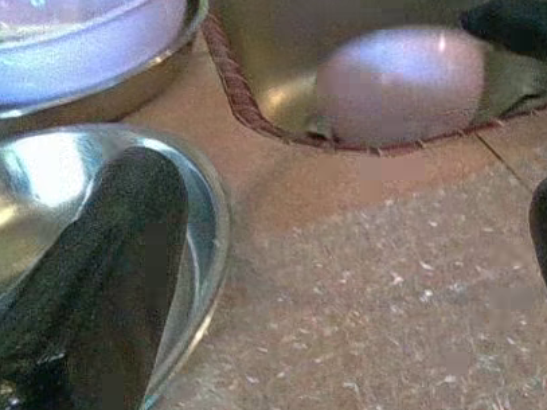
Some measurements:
What's the as-the-crow-flies distance from the spot at (x=510, y=160) to the spot at (x=504, y=246)? Report lengths in inches. Round it. 2 inches
I need to know: is the spot at (x=67, y=246) over 1.8 inches from the camera? yes
How far away from the viewer does the spot at (x=504, y=246) sit? Report lengths in inches. Round it. 7 inches
What distance separates the spot at (x=540, y=339) from the camera? Report lengths in inches. Round it. 6 inches
Of the spot at (x=510, y=160) and the spot at (x=92, y=377), which has the smaller depth? the spot at (x=92, y=377)
